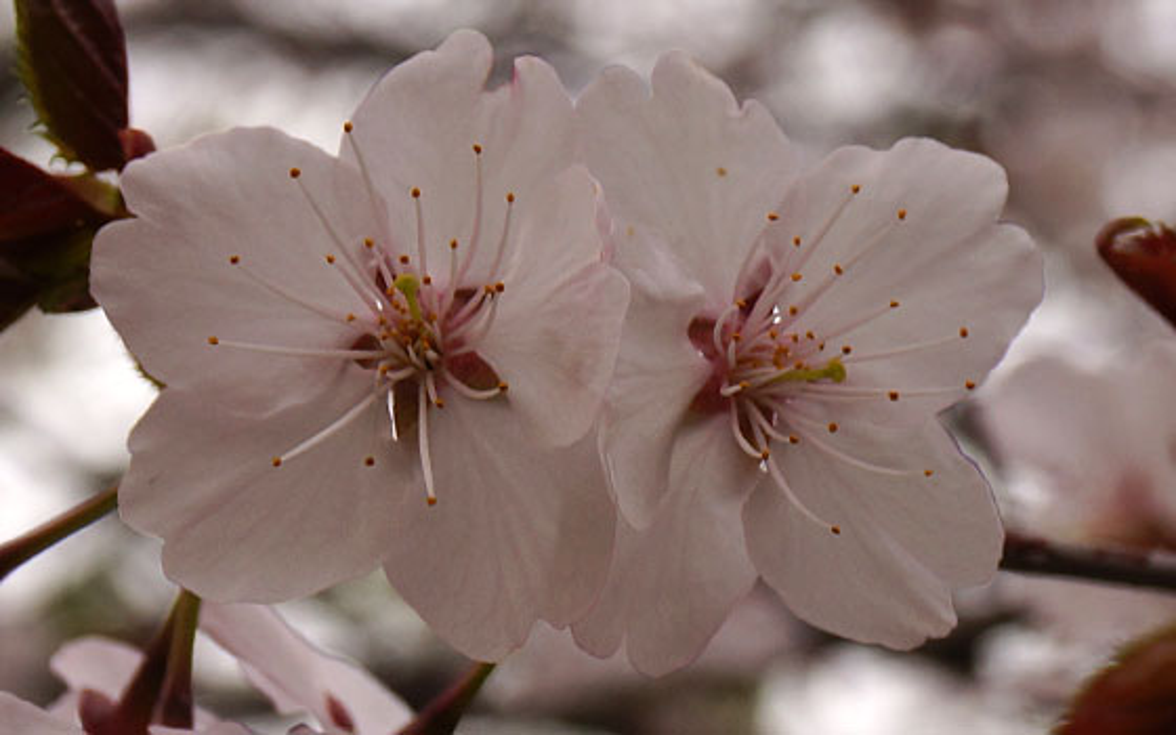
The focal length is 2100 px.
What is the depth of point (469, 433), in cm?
14.3
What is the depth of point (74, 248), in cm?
14.8
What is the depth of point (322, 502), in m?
0.142
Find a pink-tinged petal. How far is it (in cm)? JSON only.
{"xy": [649, 374], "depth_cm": 14.2}
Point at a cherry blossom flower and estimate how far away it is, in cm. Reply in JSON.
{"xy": [379, 351], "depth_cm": 14.6}
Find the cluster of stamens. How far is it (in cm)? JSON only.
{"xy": [402, 320], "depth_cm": 14.6}
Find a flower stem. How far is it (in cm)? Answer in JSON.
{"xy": [179, 664], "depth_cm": 15.8}
